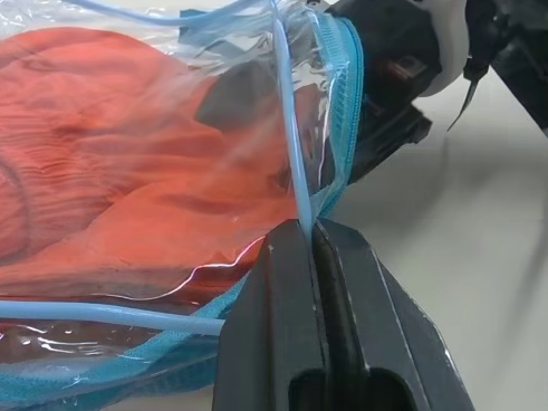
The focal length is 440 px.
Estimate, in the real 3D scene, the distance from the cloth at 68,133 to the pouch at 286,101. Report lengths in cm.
Roughly 8.7 centimetres in a straight line.
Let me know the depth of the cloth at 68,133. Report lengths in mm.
It's roughly 159 millimetres from the lens.
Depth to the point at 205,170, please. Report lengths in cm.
Approximately 14.9 centimetres.
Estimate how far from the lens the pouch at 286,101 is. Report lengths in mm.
It's 122 millimetres away.
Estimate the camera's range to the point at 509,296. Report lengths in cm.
About 18.7 centimetres from the camera.
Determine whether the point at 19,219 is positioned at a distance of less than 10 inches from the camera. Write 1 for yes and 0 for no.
1
